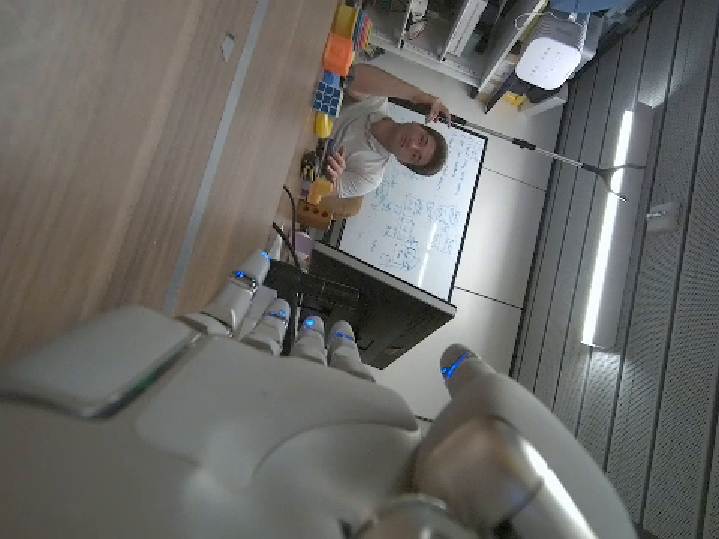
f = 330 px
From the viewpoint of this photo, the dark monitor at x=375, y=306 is 88cm away.
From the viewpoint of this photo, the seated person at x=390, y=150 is 146cm away.
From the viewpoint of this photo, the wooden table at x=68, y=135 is 14cm away.
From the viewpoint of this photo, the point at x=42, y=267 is 14cm away.
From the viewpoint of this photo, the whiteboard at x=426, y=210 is 213cm away.
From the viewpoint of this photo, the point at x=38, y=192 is 13cm away.
